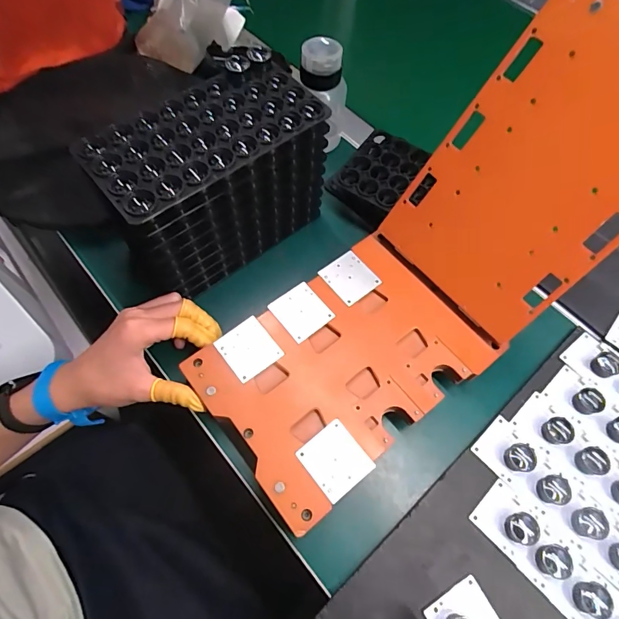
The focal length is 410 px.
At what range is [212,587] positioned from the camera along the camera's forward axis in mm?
493

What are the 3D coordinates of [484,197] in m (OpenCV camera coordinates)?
(0.150, -0.096, 0.351)

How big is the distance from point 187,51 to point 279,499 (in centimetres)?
51.4

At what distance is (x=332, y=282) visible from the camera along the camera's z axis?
397mm

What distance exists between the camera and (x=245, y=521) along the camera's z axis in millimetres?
535

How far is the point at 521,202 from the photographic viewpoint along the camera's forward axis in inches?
13.23

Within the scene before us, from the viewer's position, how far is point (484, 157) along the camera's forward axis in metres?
0.345

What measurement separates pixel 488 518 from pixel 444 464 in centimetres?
5.1

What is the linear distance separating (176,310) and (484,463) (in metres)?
0.304

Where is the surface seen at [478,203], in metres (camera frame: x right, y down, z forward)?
(0.147, -0.091, 0.355)

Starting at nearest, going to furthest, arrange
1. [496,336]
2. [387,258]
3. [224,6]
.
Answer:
[496,336] < [387,258] < [224,6]

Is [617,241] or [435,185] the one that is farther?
[435,185]

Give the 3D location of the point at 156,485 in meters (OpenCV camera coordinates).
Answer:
(-0.200, 0.230, 0.533)

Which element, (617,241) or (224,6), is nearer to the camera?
(617,241)

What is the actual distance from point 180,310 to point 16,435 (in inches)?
8.74

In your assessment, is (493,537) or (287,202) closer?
(493,537)

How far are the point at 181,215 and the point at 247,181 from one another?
0.211ft

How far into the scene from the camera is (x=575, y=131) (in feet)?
1.006

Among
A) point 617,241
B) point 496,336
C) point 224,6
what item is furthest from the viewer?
point 224,6

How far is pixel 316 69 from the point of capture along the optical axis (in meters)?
0.428

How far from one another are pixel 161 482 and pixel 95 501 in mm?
77

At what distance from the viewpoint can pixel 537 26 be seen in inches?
12.10

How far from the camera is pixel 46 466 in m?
0.563
